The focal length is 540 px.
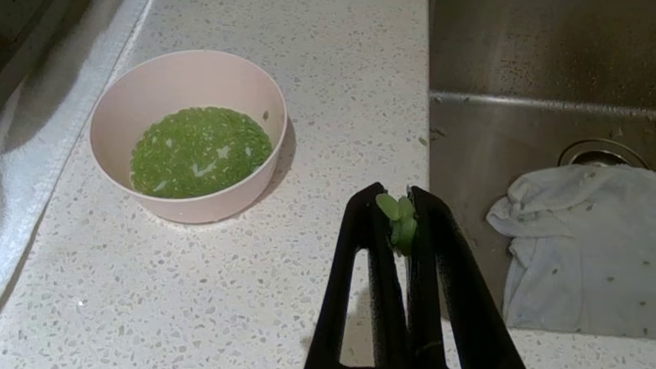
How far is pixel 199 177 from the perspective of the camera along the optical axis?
352 millimetres

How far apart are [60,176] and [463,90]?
18.07 inches

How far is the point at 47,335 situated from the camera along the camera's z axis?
0.303m

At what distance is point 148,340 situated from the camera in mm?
301

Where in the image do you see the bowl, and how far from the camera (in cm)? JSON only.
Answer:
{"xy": [184, 76], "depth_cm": 37.1}

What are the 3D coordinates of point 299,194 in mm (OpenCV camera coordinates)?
(-18, 6, 351)

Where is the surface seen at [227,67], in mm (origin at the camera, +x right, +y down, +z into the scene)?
(-66, -77, 367)

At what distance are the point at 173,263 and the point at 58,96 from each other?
163 millimetres

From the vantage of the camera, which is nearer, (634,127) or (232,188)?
(232,188)

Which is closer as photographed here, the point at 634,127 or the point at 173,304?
the point at 173,304

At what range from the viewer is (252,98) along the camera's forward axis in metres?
0.369

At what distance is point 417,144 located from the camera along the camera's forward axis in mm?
369

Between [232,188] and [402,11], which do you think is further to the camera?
[402,11]

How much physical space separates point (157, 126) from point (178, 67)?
1.66 inches

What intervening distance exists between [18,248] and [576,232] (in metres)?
0.487

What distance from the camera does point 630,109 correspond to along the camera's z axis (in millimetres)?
634

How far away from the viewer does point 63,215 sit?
0.344 m

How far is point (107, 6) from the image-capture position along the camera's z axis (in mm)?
442
